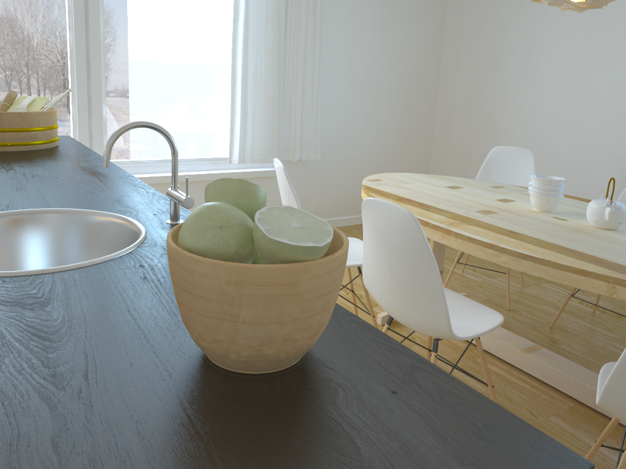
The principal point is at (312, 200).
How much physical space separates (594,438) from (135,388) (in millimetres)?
2069

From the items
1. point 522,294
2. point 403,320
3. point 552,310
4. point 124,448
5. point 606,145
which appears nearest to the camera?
point 124,448

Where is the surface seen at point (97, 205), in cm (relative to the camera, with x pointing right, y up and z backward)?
(-50, -1, -125)

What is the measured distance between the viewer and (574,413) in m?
2.20

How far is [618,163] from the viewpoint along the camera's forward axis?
12.3ft

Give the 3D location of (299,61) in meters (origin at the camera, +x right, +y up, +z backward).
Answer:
(-0.10, 1.04, -4.06)

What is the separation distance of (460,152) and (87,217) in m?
4.15

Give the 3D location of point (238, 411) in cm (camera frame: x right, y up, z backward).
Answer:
(-7, -21, -53)

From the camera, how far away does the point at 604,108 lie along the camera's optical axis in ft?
12.4

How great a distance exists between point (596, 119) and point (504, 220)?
81.8 inches

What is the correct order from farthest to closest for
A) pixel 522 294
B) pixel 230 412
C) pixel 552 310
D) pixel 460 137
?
pixel 460 137 → pixel 522 294 → pixel 552 310 → pixel 230 412

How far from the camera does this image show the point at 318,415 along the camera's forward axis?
20.7 inches

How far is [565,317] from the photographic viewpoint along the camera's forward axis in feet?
10.2

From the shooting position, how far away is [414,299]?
5.71 feet

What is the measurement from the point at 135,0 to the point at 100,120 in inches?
31.7

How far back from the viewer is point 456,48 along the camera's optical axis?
483cm

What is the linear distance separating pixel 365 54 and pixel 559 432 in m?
3.24

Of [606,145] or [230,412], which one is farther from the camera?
[606,145]

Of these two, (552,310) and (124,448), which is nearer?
(124,448)

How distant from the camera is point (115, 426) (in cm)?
49

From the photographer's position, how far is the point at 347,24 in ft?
14.2

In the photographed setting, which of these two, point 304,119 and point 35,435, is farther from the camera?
point 304,119

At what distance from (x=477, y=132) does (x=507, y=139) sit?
312mm
